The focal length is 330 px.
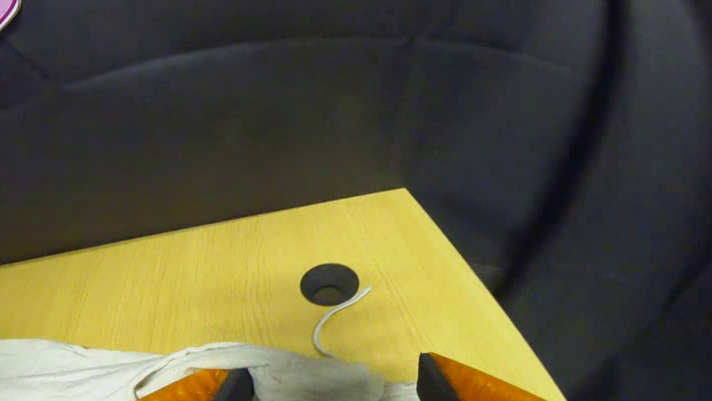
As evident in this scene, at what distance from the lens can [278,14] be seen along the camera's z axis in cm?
19.8

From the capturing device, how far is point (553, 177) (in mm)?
337

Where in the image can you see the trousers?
(30, 382)

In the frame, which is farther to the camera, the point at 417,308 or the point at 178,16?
the point at 417,308

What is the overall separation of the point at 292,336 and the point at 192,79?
240 millimetres

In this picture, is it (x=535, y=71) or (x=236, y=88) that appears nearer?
(x=236, y=88)

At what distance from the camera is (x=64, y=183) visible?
214 millimetres

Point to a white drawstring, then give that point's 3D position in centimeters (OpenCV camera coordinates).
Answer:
(318, 328), at (-2.7, 11.1, 22.7)

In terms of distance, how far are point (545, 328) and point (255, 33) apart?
1.718 ft

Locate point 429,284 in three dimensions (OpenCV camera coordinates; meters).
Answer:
(0.069, 0.087, 0.282)

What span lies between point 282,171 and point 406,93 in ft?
0.497

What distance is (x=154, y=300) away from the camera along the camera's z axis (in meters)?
0.237

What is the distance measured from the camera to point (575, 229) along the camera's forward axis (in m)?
0.325

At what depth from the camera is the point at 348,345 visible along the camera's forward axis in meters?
0.215

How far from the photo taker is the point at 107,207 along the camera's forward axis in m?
0.258

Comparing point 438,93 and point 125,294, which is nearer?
point 125,294

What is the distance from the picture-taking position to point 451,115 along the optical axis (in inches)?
13.05

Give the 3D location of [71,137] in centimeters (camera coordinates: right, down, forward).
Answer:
(-24.2, -6.9, 19.0)

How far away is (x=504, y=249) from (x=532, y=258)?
0.144ft
